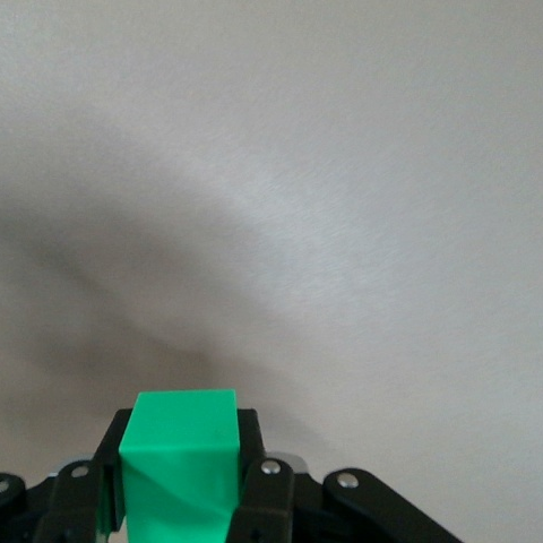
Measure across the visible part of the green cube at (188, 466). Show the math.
True span: about 3.4 cm
Edges: (123, 468), (239, 465)
Apparent span = sqrt((239 - 123)^2 + (468 - 465)^2) = 116 px
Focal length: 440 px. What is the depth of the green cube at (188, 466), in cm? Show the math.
Distance = focal length * true span / apparent span = 440 * 3.4 / 116 = 12.9 cm
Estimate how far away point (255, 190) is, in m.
0.19
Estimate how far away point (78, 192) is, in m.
0.19
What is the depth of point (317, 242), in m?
0.19
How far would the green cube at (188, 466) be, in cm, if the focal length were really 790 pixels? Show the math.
Distance = focal length * true span / apparent span = 790 * 3.4 / 116 = 23.2 cm
